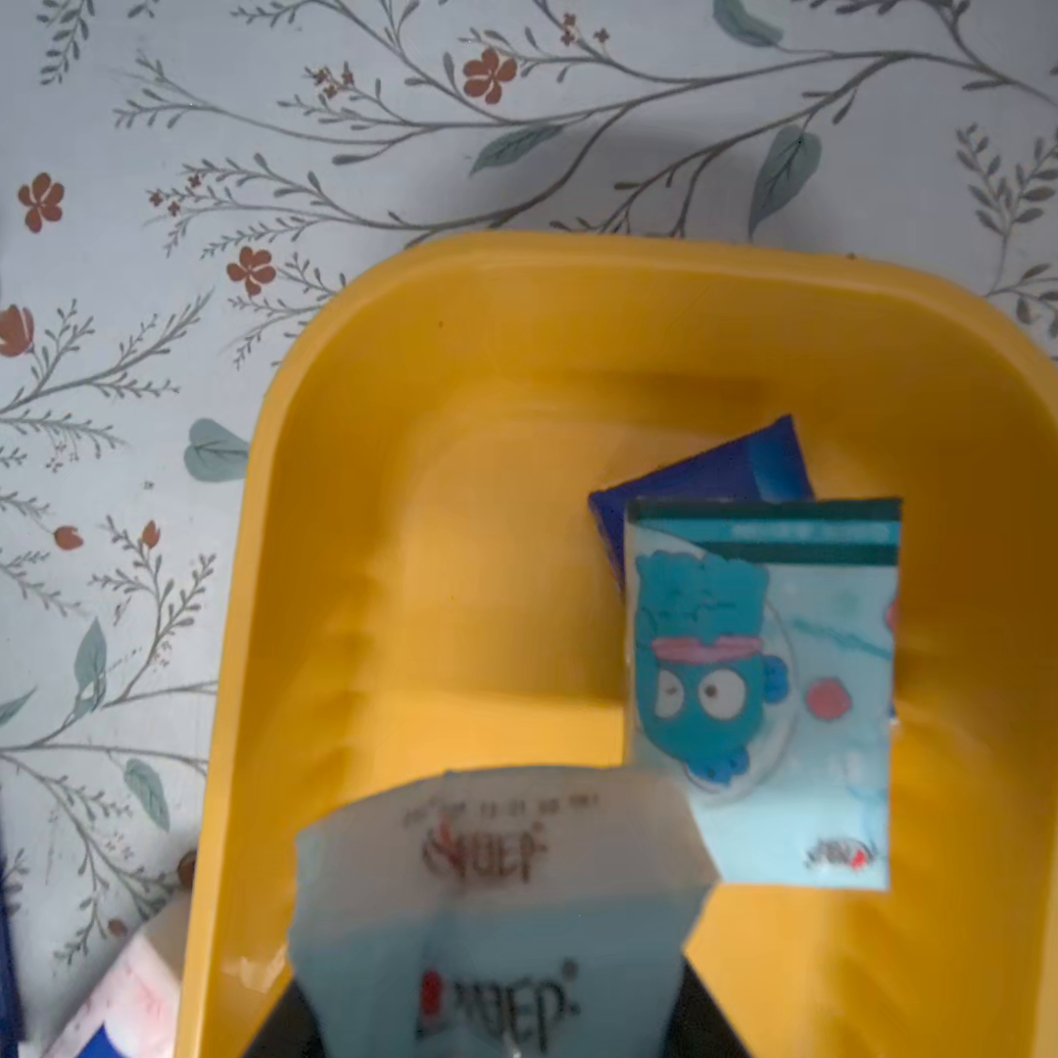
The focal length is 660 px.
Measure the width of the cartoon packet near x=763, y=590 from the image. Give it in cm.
5.0 cm
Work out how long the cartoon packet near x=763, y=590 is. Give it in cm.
7.0 cm
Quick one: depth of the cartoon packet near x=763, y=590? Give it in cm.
12.8 cm
